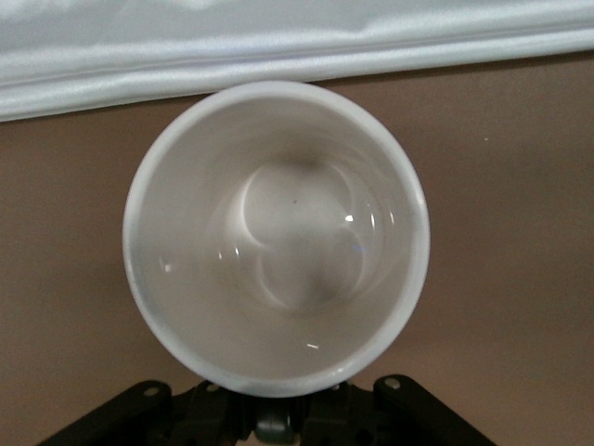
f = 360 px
Prompt: Tell me how far into the scene the mug at (276, 232) sits, measured from the camera.
Response: 19.5 cm.

Prompt: From this vantage point, how far off is point (378, 296)?
Response: 13.8 cm.

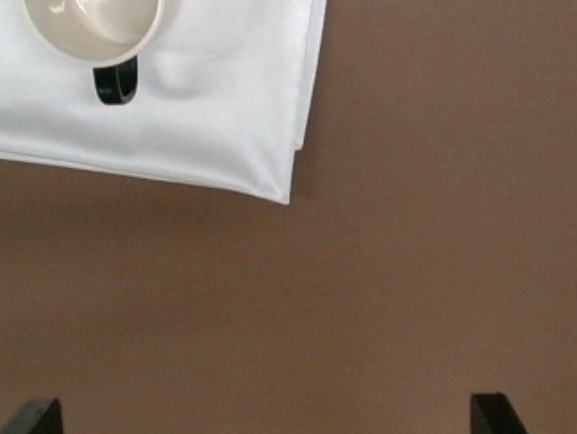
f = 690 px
Prompt: Tell me how far into the scene point (417, 243) sits, measured from the camera.
Response: 56.8 cm.

Prompt: From this vantage point, how far off is point (50, 159)?
Response: 55.0 cm.

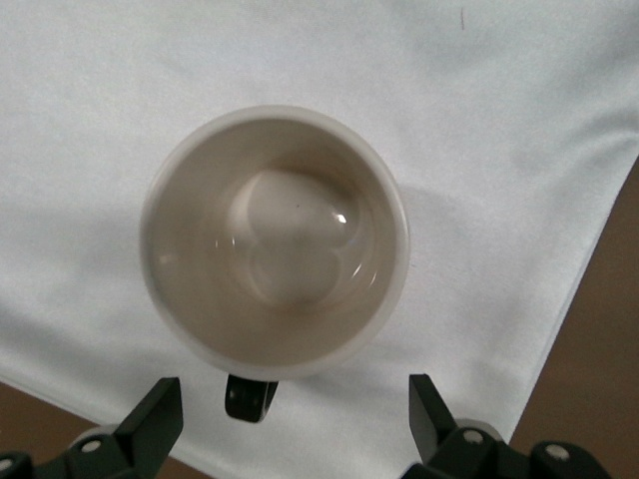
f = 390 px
Prompt: Tell me how far into the scene the mug at (274, 250) sits, measured from the camera.
Response: 21.5 cm.

Prompt: From this vantage point, how far off is point (377, 293)?
Response: 19.1 cm.

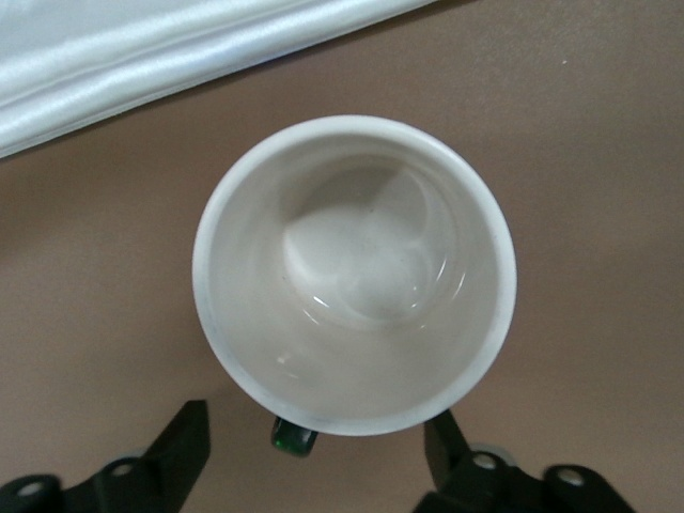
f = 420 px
Prompt: Tell me how far into the scene the white mug at (353, 274) sits, measured from the camera.
Response: 19.3 cm.

Prompt: From this vantage point, how far off is point (111, 315)?
Response: 22.7 cm.

